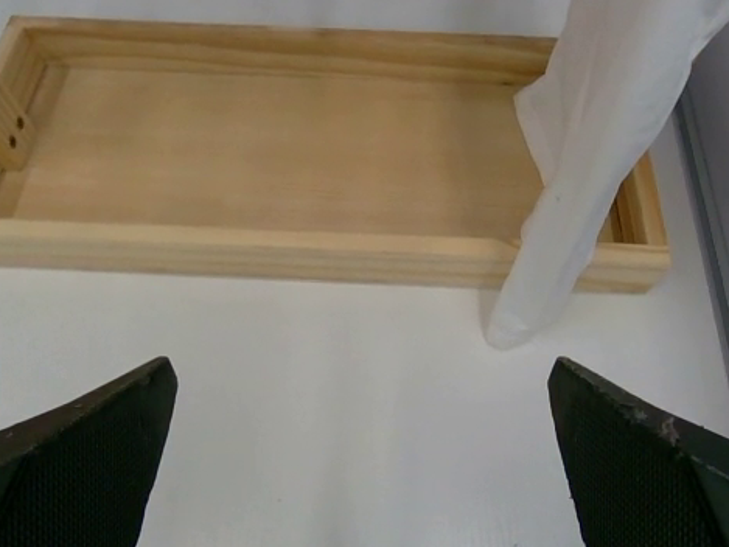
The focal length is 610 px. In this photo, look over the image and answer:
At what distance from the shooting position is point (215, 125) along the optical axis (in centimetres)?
56.7

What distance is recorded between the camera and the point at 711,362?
46.2 centimetres

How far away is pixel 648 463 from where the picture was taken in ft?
0.317

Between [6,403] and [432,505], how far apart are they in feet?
1.040

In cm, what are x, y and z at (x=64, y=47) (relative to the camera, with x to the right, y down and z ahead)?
(-28.3, -21.3, 57.8)

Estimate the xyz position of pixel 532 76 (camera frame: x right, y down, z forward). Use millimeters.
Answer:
(159, -187, 577)

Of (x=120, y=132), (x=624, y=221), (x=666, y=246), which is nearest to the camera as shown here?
(x=666, y=246)

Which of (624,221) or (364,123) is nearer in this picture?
(624,221)

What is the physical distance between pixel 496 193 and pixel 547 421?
201mm

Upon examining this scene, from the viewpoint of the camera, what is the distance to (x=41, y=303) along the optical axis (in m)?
0.484

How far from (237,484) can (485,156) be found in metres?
0.346

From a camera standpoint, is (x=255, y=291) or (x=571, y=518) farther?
(x=255, y=291)

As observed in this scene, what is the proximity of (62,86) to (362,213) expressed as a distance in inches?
12.71

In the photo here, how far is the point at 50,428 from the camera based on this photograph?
97 mm

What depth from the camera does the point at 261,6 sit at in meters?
0.652

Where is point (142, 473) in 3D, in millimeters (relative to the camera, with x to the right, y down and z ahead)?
(-47, 42, 127)

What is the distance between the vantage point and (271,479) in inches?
16.52

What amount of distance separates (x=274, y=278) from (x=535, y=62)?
31.2cm

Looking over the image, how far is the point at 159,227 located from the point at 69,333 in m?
0.111

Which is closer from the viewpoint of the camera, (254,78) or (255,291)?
(255,291)

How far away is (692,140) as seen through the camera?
578mm

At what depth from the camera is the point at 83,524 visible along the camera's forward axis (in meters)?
0.102

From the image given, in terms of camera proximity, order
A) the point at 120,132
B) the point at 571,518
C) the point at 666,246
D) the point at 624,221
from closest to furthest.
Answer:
the point at 571,518 < the point at 666,246 < the point at 624,221 < the point at 120,132
